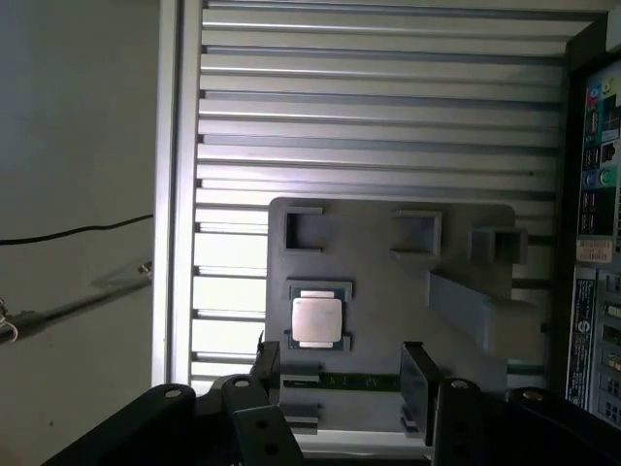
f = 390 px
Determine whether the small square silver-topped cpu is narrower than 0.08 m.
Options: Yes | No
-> Yes
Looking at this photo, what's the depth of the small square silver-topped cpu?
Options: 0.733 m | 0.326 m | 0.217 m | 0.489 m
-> 0.326 m
